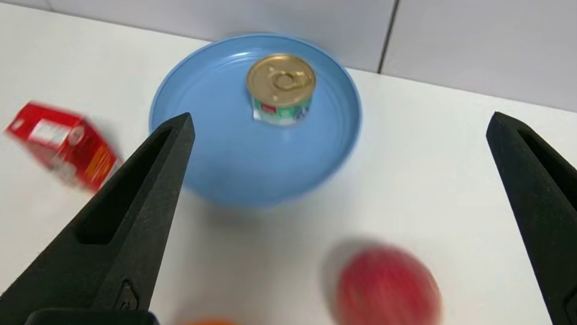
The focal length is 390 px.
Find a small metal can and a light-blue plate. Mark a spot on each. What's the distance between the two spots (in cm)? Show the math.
Small metal can: pixel (282, 77), depth ≈ 37.5 cm
Light-blue plate: pixel (261, 162), depth ≈ 36.9 cm
Gap across the image ≈ 8.4 cm
Depth gap = 37.5 − 36.9 = 0.6 cm
Total distance = √(gap across the image² + depth gap²) = √(8.4² + 0.6²) = 8.4 cm
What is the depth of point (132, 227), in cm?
7.7
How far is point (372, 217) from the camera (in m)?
0.347
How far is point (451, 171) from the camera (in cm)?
37.4
